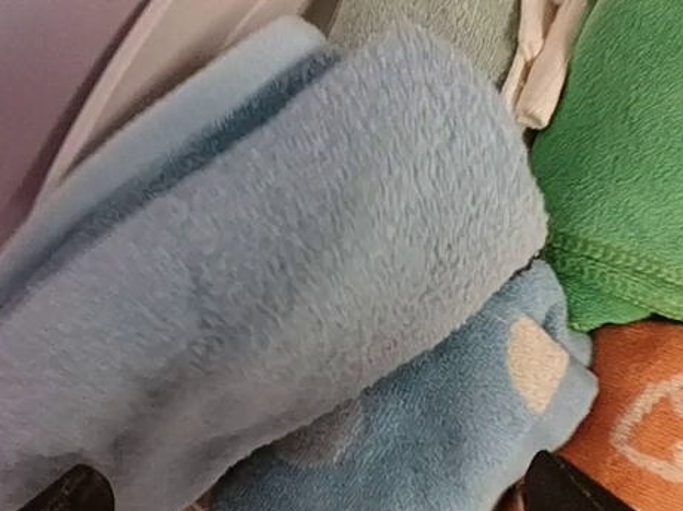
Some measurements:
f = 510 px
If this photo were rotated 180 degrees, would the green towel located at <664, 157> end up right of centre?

no

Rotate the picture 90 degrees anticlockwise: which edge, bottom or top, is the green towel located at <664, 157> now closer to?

top

